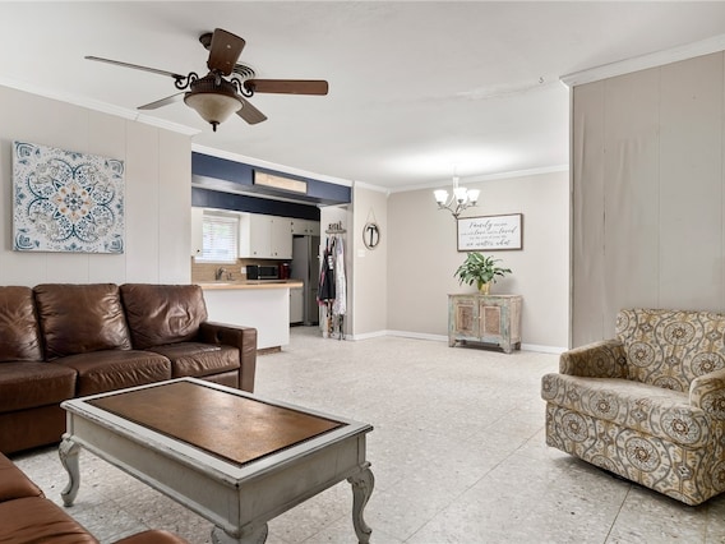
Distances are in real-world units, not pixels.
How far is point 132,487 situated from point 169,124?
10.6 feet

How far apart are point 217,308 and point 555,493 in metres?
4.05

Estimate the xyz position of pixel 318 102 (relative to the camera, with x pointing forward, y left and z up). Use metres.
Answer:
(3.70, 0.36, 1.38)

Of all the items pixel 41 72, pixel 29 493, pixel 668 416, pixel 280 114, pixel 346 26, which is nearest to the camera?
pixel 29 493

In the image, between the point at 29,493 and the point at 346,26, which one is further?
the point at 346,26

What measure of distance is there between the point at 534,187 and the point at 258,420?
5.46m

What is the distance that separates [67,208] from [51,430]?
1757 millimetres

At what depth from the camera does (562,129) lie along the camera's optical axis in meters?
4.46

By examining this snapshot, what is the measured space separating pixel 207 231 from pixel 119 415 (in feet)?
19.8

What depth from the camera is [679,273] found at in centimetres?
288

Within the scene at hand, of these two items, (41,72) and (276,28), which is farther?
(41,72)

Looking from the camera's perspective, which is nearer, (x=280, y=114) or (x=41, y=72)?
(x=41, y=72)

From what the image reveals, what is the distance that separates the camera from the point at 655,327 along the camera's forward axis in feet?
9.01

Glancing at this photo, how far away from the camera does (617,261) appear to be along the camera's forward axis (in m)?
3.10

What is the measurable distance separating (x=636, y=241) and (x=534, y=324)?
10.9ft

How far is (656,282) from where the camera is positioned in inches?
116

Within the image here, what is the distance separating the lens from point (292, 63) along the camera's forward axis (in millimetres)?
2984

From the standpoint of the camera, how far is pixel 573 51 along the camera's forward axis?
2.89 metres

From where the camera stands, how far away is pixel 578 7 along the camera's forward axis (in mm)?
2390

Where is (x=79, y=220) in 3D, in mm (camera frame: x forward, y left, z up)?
(3554, 2267, 414)

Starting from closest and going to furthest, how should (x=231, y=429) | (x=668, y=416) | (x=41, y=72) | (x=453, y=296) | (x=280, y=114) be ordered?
(x=231, y=429), (x=668, y=416), (x=41, y=72), (x=280, y=114), (x=453, y=296)

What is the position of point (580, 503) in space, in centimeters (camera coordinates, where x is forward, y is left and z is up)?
(212, -99, -106)

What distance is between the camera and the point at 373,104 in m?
3.74
